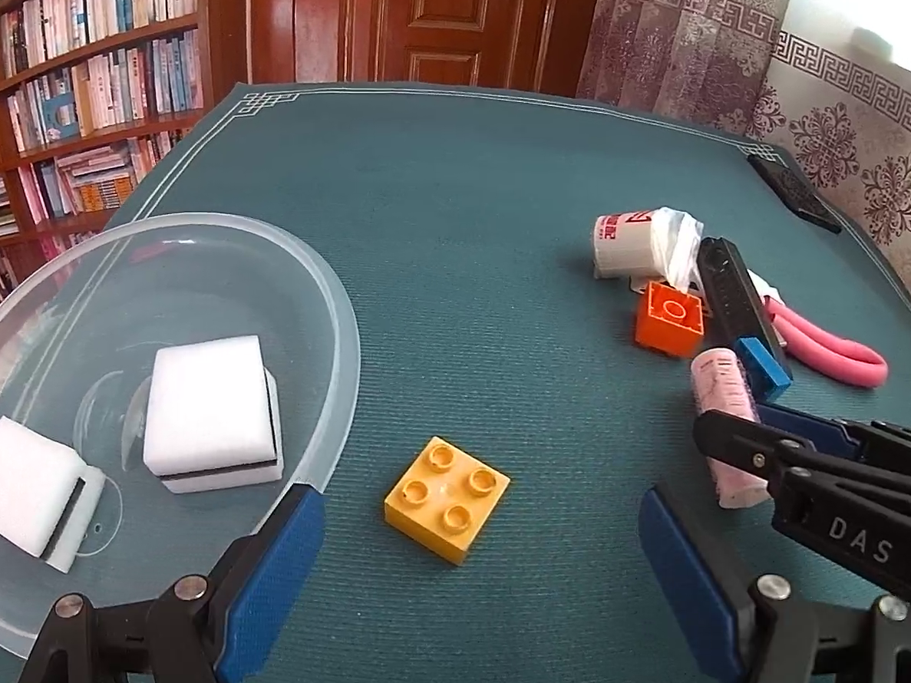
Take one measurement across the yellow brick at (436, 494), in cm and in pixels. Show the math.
True size ≈ 3.1 cm
Opposite edges: (403, 475), (484, 523)
Apparent size = √((484 - 403)² + (523 - 475)²) = 94 px
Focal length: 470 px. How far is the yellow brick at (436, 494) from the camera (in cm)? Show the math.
Depth = focal length × true size / apparent size = 470 × 3.1 / 94 = 15.5 cm
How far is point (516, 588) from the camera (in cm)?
15.0
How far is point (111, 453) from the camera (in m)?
0.15
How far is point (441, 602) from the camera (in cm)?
14.3
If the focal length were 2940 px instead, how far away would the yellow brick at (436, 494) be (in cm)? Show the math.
Depth = focal length × true size / apparent size = 2940 × 3.1 / 94 = 97.0 cm
